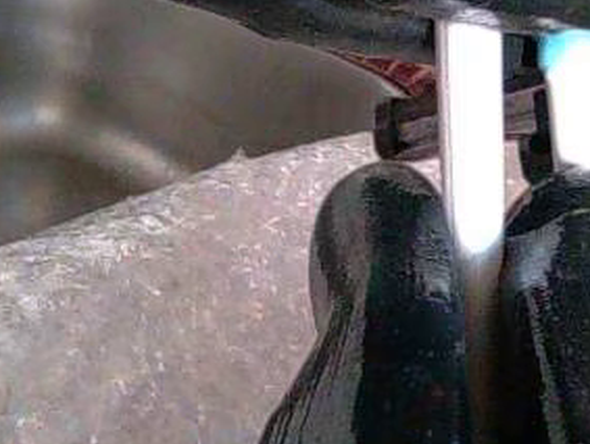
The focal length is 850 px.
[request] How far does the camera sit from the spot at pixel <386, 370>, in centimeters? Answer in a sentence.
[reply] From the viewpoint of this photo, the spot at pixel <386, 370> is 6.7 centimeters away.
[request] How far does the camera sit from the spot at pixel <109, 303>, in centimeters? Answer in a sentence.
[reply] The range from the camera to the spot at pixel <109, 303> is 18.1 centimeters.
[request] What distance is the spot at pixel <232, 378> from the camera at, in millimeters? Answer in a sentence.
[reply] The estimated depth of the spot at pixel <232, 378> from the camera is 176 millimeters.
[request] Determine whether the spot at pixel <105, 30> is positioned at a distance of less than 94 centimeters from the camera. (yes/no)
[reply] yes
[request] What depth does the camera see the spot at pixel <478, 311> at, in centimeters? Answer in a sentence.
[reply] From the lens, the spot at pixel <478, 311> is about 8.8 centimeters away.
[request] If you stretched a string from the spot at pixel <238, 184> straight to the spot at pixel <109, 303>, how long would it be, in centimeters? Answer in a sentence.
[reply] The actual distance between the spot at pixel <238, 184> and the spot at pixel <109, 303> is close to 6.9 centimeters.
